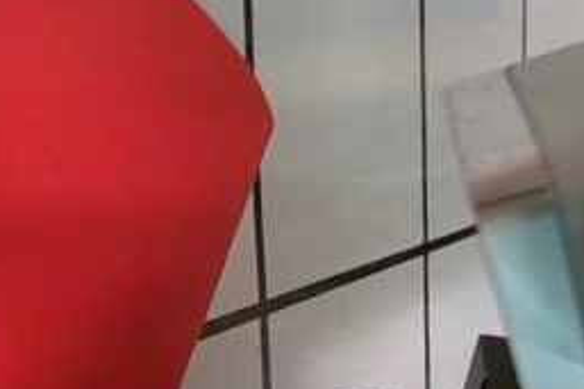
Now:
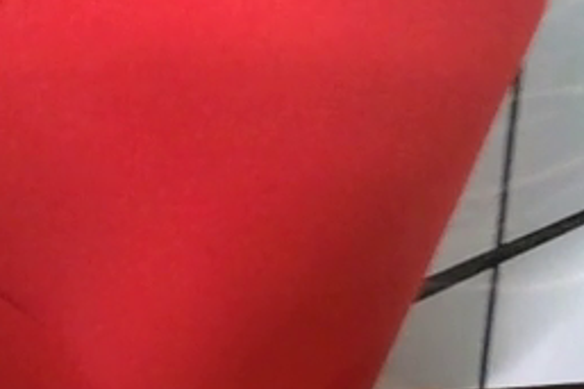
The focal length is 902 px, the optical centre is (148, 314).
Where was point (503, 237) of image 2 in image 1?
[265, 295]
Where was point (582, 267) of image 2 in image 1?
[364, 315]
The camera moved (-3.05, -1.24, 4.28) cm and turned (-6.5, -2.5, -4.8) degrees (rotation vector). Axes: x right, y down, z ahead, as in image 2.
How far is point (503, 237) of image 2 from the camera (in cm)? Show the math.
In image 1: (265, 295)
Lens distortion: small
Corrected for the turn = (265, 295) rotated by (6.5, 2.5, 4.8) degrees = (312, 203)
Parallax in x = 312 - 503 = -191 px
Pixels from centre = 312 - 148 = 164 px
Depth = (focal length * move right - pixels from centre * move ahead) / parallax = (902 * (-3.05) - 164 * 4.28) / (-191) = (-2751.1 - 701.92) / (-191) = -3453.02 / (-191) = 18.1 cm
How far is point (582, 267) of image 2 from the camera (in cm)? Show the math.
In image 1: (364, 315)
Lens distortion: small
Corrected for the turn = (364, 315) rotated by (6.5, 2.5, 4.8) degrees = (411, 232)
Parallax in x = 411 - 582 = -171 px
Pixels from centre = 411 - 148 = 263 px
Depth = (focal length * move right - pixels from centre * move ahead) / parallax = (902 * (-3.05) - 263 * 4.28) / (-171) = (-2751.1 - 1125.64) / (-171) = -3876.74 / (-171) = 22.7 cm
